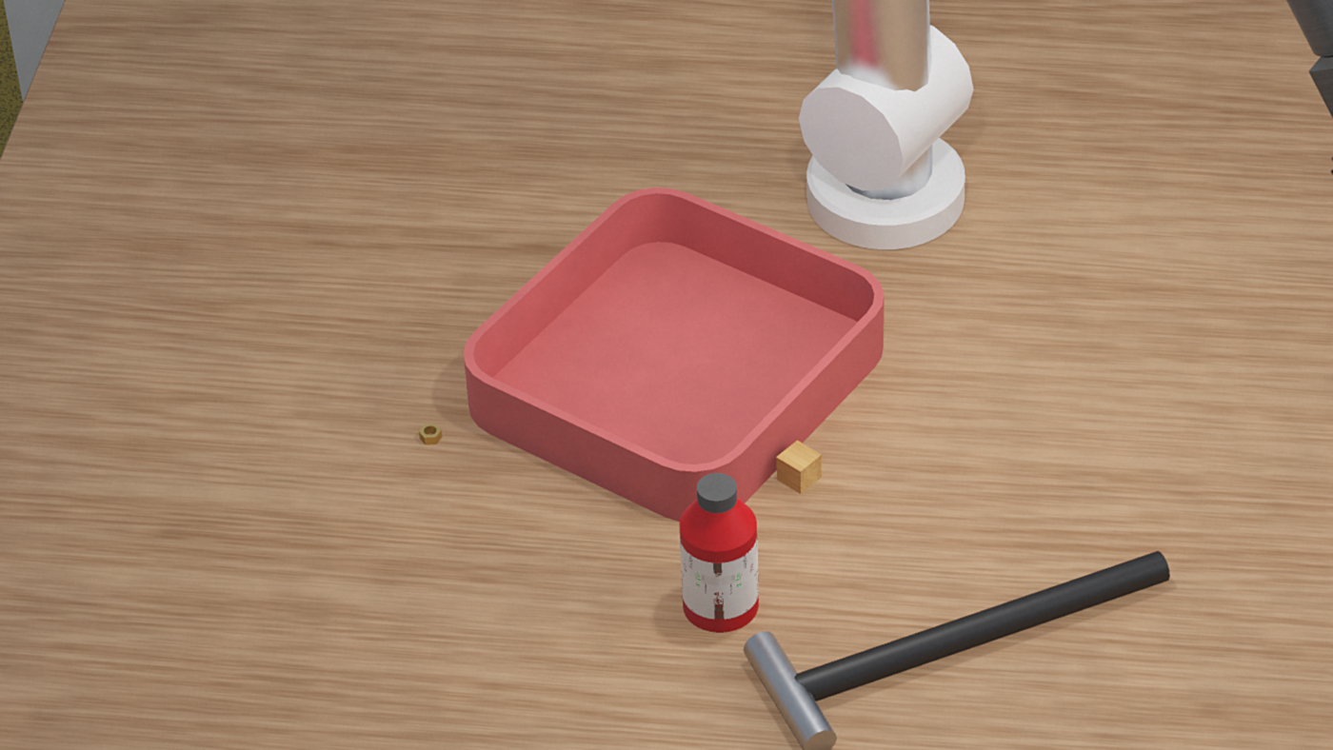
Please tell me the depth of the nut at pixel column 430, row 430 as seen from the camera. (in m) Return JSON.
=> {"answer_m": 3.02}
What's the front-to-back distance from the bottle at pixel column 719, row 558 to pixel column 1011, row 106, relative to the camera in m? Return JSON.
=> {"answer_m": 0.52}
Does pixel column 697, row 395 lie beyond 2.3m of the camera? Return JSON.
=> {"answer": true}
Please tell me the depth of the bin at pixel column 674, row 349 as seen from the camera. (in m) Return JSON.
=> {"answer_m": 3.08}
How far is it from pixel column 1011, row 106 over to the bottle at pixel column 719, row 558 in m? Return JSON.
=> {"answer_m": 0.69}
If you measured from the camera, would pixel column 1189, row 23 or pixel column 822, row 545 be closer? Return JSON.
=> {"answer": "pixel column 822, row 545"}
